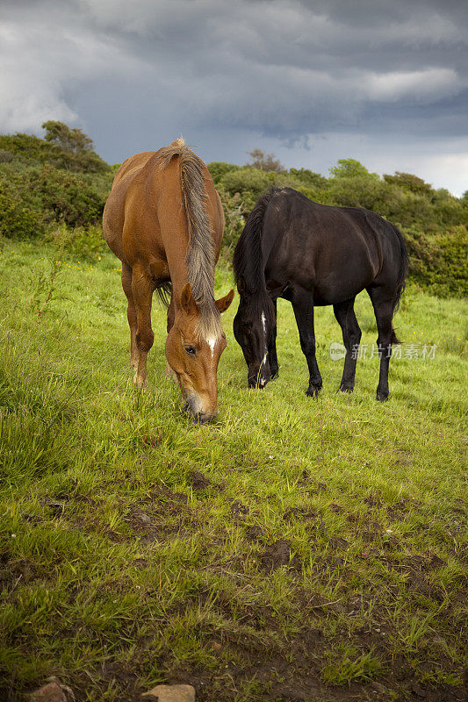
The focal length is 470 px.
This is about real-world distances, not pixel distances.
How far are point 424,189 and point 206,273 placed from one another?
35903mm

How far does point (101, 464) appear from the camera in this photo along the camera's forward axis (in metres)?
2.99

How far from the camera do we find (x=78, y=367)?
423cm

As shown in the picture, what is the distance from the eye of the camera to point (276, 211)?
5820 millimetres

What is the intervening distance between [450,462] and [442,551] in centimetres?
163

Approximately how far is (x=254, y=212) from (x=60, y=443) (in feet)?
12.4

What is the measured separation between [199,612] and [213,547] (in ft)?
1.59

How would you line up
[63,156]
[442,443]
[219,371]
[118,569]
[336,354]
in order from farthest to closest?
[63,156] → [336,354] → [219,371] → [442,443] → [118,569]

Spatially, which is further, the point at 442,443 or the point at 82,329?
the point at 82,329

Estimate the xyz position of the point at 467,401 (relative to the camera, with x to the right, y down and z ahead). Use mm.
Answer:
(3284, 710, 6609)

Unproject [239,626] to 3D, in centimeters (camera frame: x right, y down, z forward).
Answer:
(2, 128, 218)

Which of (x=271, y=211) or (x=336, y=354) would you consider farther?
(x=336, y=354)

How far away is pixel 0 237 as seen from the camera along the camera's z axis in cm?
1136

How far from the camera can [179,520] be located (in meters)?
2.78

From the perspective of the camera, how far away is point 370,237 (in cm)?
681

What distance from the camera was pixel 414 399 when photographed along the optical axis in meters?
6.70

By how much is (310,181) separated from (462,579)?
4254cm

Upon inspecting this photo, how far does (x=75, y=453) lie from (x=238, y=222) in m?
17.4

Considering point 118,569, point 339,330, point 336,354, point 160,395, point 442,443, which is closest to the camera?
point 118,569

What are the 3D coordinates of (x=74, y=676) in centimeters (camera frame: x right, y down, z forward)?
(-60, 123, 177)

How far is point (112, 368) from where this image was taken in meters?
5.14

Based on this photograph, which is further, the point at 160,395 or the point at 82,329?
the point at 82,329

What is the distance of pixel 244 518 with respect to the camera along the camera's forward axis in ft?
9.72
